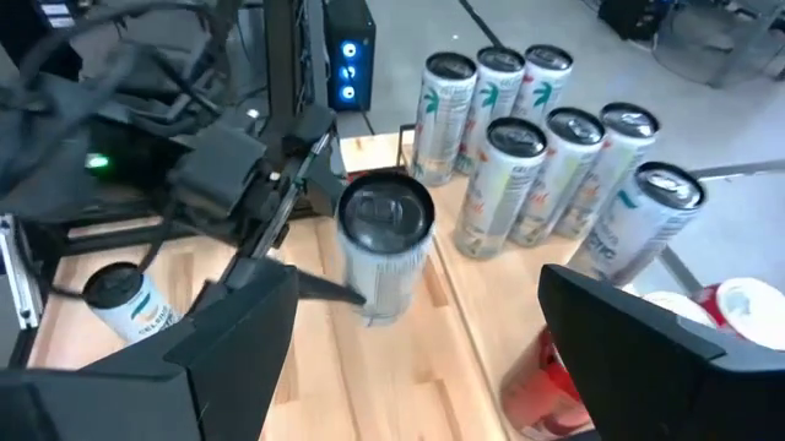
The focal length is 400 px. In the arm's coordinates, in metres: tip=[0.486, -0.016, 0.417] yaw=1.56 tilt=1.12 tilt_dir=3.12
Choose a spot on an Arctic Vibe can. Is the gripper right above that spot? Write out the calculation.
Arctic Vibe can: at (573, 128)
Going straight down, the gripper lands: below the picture
Offset right in the picture ≈ 0.157 m
Offset up in the picture ≈ 0.245 m
Picture right, in the arm's axes = (cos(yaw), sin(yaw)) = (cos(1.56), sin(1.56)) = (0.011, 1.000)
Picture up, in the arm's axes = (-sin(yaw), cos(yaw)) = (-1.000, 0.011)
Move = offset right × picture right + offset up × picture up = 0.157 × (0.011, 1.000) + 0.245 × (-1.000, 0.011) = (-0.243, 0.160) m
Target = tip + move = (0.486, -0.016) + (-0.243, 0.160) = (0.243, 0.144) m
Distance to move = √((-0.243)² + 0.160²) = 0.291 m
Lined up (within 0.02 m)? 0.291 ≥ 0.02, so no
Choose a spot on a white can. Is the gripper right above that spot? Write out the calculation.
White can: at (548, 60)
Going straight down, the gripper lands: below the picture
Offset right in the picture ≈ 0.167 m
Offset up in the picture ≈ 0.366 m
Picture right, in the arm's axes = (cos(yaw), sin(yaw)) = (cos(1.56), sin(1.56)) = (0.011, 1.000)
Picture up, in the arm's axes = (-sin(yaw), cos(yaw)) = (-1.000, 0.011)
Move = offset right × picture right + offset up × picture up = 0.167 × (0.011, 1.000) + 0.366 × (-1.000, 0.011) = (-0.364, 0.171) m
Target = tip + move = (0.486, -0.016) + (-0.364, 0.171) = (0.122, 0.155) m
Distance to move = √((-0.364)² + 0.171²) = 0.402 m
Lined up (within 0.02 m)? 0.402 ≥ 0.02, so no
